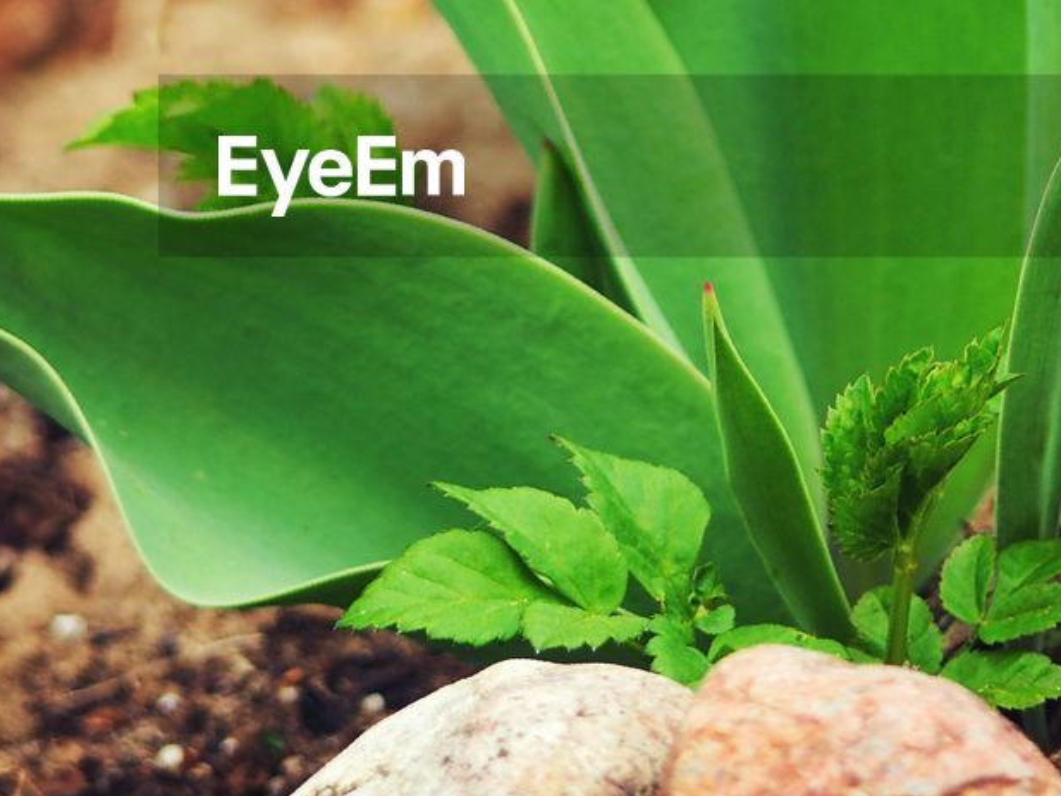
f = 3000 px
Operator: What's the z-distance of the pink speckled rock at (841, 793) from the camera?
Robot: 36 cm
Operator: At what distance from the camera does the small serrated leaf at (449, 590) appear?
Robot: 39 cm
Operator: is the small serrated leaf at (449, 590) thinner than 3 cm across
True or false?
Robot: True
